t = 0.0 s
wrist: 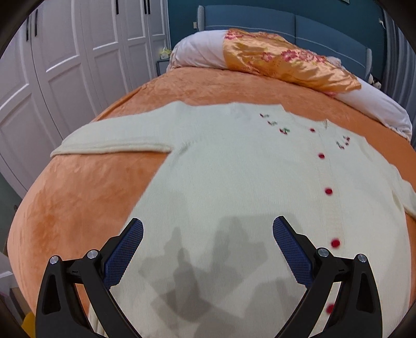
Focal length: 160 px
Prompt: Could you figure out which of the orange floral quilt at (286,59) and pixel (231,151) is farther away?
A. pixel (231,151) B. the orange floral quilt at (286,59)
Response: B

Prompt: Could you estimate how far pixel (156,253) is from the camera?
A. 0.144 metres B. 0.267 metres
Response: A

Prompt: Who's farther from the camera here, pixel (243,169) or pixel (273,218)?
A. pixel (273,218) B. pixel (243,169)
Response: B

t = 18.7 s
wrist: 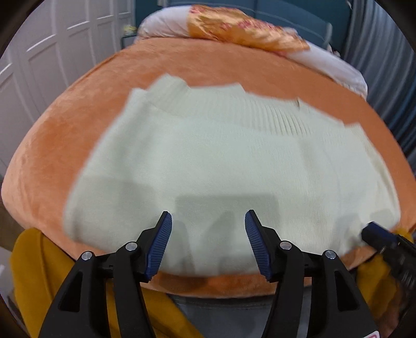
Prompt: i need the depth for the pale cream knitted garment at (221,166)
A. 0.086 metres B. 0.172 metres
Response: B

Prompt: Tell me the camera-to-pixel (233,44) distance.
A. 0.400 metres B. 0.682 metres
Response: B

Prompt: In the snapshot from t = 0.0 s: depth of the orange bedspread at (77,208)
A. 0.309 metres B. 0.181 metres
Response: B

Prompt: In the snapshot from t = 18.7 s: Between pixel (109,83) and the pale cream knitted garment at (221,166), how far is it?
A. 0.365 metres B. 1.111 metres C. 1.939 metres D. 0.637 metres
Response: A

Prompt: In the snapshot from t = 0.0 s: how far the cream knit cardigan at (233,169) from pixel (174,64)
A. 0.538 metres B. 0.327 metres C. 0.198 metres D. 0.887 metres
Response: D

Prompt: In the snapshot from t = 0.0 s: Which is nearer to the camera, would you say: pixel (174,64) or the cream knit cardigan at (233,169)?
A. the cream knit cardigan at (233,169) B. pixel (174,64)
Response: A

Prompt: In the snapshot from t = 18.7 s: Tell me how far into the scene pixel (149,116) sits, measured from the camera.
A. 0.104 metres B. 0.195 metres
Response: B

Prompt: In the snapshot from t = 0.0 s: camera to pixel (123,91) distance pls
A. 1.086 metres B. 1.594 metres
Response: A

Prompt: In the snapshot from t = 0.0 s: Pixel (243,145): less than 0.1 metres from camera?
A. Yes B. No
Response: B

